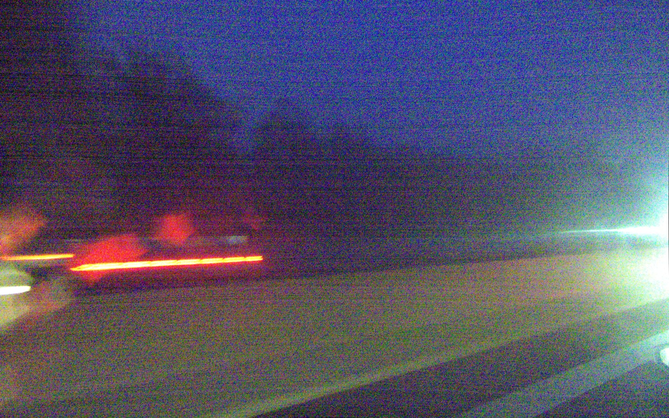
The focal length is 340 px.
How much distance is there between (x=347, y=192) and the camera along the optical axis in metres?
48.4

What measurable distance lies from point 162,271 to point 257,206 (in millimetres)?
31091

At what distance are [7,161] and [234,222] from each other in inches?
928

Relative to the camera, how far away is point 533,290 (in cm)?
474

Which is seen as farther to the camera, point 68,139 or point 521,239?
point 68,139

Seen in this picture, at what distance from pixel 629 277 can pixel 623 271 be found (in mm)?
289

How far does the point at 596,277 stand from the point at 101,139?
24870mm

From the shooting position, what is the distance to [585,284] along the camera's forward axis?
5.42 m

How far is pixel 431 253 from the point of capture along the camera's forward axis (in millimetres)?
5975

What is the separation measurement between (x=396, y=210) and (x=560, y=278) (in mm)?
39587

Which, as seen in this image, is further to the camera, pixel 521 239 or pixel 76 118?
pixel 76 118

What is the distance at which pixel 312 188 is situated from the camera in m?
39.8

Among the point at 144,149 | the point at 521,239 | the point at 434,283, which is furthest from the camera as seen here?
the point at 144,149

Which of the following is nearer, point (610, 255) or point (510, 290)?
point (510, 290)

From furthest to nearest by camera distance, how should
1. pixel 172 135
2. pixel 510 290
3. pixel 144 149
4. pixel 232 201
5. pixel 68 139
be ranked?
1. pixel 172 135
2. pixel 144 149
3. pixel 232 201
4. pixel 68 139
5. pixel 510 290

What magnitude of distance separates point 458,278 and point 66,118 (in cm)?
1956

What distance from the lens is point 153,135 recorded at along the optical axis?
4793 centimetres

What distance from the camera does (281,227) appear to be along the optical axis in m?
35.8

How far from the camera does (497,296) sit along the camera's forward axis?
431 centimetres

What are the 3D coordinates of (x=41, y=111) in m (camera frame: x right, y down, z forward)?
(-12.93, -4.18, 14.99)

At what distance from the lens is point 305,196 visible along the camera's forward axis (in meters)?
39.4

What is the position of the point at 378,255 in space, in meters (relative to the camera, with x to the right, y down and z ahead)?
(0.66, 0.68, 5.49)

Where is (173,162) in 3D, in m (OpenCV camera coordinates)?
(-16.47, -4.73, 34.53)
